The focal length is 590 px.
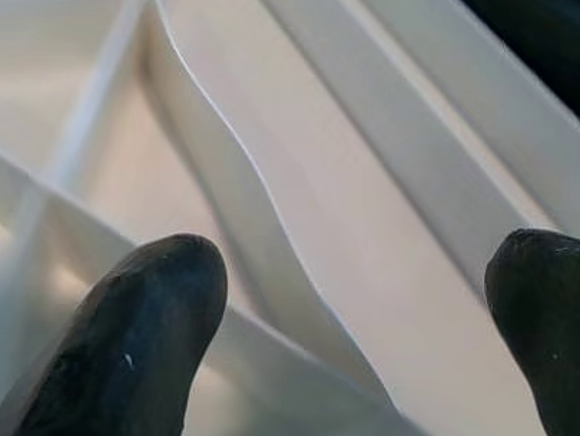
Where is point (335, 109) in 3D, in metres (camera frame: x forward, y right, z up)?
(0.210, 0.017, 0.039)

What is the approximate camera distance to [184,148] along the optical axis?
0.573ft

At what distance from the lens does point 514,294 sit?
94 mm

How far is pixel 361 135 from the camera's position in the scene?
205mm

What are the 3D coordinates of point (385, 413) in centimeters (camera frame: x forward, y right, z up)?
(12.2, 2.1, -4.2)

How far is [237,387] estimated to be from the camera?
126 mm

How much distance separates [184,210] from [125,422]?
0.101 metres

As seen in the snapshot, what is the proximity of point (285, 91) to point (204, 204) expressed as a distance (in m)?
0.066

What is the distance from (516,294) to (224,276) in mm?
49

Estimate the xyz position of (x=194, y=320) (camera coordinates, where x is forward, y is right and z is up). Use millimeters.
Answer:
(86, -14, -15)

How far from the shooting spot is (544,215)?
0.195m

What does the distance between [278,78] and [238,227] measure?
0.077 meters

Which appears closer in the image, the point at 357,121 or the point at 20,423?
the point at 20,423

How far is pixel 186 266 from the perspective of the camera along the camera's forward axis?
0.294 feet

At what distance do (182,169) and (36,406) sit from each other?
11.4cm

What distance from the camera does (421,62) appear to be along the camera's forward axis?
9.12 inches

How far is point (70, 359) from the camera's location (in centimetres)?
6.4

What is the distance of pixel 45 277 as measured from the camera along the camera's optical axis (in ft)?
0.426
